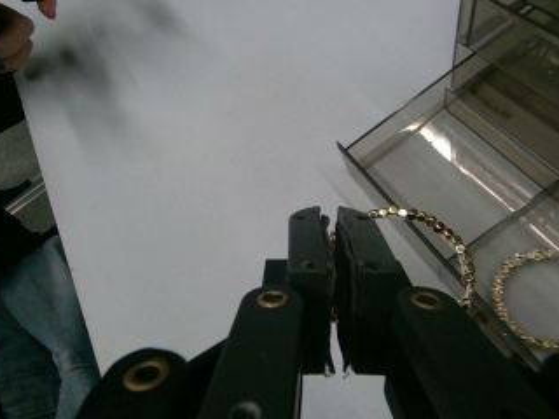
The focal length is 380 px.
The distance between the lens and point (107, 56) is 0.346 metres.
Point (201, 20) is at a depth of 0.323 metres.
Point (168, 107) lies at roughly 0.291 metres from the camera.
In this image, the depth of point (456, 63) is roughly 0.197 metres.
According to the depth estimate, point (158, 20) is 0.344 metres from the camera.
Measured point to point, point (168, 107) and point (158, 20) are 0.110 metres apart.
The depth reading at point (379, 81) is 0.237 metres.
